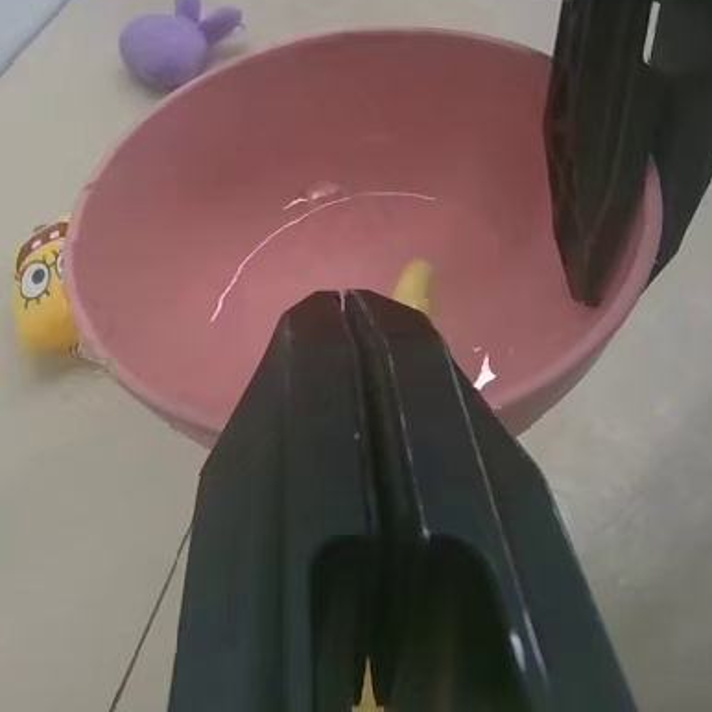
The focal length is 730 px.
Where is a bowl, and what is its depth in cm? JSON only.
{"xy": [329, 159], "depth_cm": 21.4}
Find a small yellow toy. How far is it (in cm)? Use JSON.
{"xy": [39, 292], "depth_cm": 36.7}
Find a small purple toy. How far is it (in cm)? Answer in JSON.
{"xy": [161, 47], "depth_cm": 54.1}
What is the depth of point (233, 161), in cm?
20.9
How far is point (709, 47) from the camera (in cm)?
13.6
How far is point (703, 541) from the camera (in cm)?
25.7
